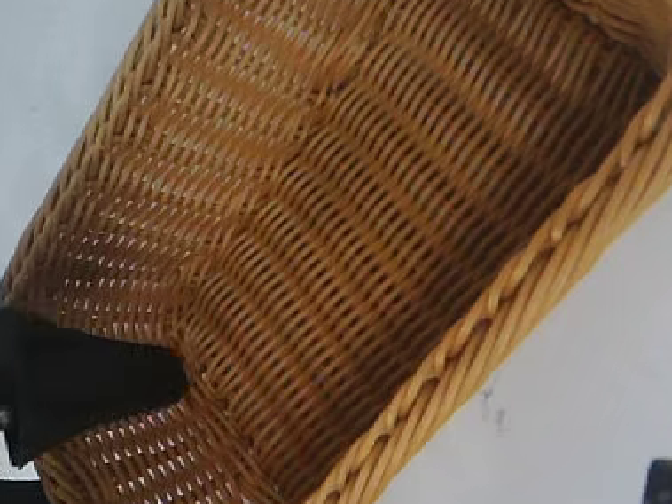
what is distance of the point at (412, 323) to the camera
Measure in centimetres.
32.4 cm.
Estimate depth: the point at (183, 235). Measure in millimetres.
365 mm.
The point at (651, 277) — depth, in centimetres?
28.2 cm.
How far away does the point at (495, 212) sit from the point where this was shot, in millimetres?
307 mm.
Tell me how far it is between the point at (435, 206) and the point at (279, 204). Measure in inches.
2.9 in.
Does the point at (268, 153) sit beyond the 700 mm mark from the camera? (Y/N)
N.
